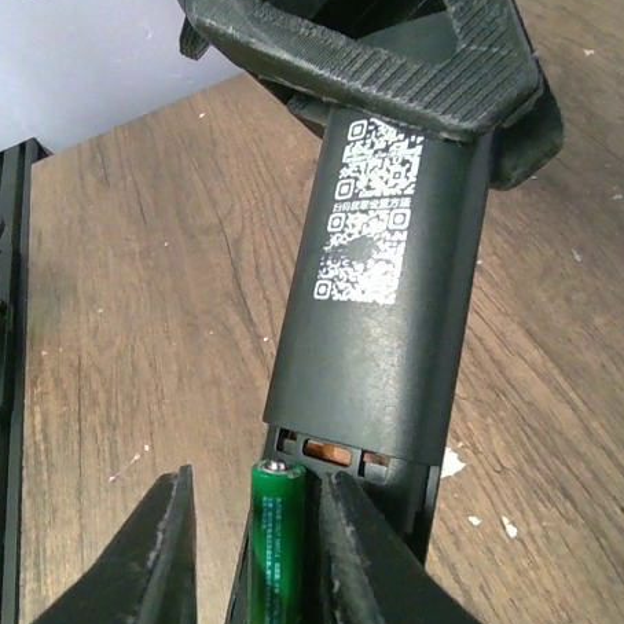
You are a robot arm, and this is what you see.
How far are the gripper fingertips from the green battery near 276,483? 4 millimetres.
